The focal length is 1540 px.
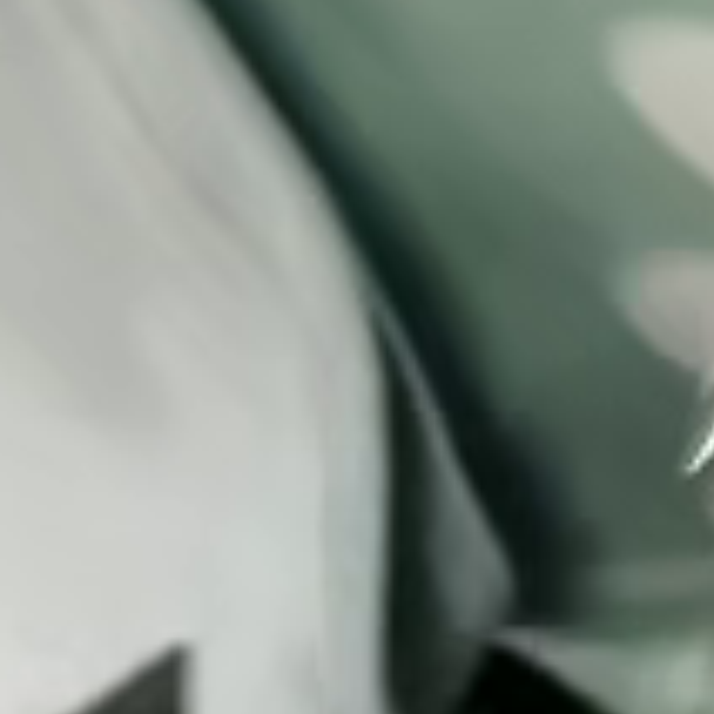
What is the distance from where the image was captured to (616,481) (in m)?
0.164

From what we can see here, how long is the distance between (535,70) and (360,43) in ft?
0.060

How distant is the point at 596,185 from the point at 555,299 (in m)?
0.017

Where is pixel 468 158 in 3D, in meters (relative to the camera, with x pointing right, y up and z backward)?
(0.010, 0.019, -0.144)

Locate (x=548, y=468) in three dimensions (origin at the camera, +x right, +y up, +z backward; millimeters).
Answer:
(21, -12, -168)

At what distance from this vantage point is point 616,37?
126 millimetres

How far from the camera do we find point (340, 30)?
14.3 cm

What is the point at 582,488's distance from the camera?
0.548 ft

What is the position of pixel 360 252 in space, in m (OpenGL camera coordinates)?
(0.000, 0.011, -0.162)

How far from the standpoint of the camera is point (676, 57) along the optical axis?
0.124 meters

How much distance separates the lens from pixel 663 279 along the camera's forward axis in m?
0.142

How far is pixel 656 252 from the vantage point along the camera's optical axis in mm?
139

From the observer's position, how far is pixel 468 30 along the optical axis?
0.440ft

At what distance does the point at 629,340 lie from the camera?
0.150 meters

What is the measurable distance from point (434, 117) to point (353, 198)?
1.7 cm
